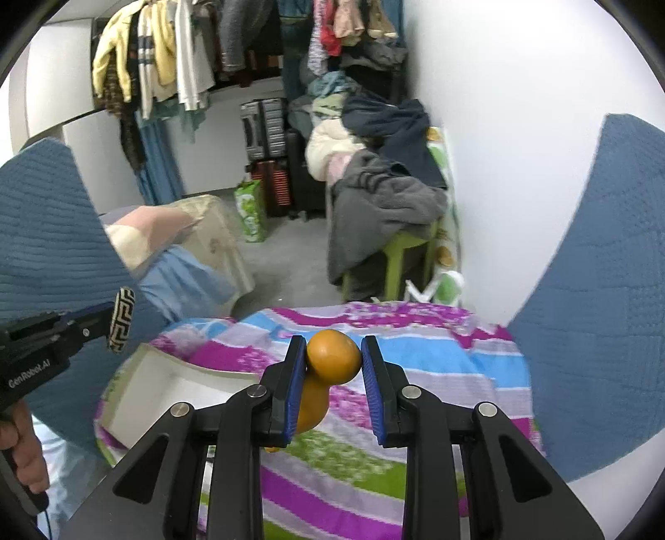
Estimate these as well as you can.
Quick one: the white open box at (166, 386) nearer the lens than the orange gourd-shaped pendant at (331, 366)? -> Nope.
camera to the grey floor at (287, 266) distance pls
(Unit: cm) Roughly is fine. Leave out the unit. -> 134
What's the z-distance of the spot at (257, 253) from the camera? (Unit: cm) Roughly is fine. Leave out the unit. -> 144
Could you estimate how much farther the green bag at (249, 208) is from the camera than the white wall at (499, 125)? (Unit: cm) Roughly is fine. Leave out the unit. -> 92
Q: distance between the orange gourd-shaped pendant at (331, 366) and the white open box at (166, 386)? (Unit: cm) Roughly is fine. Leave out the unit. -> 47
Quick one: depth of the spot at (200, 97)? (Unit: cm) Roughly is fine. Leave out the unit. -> 96
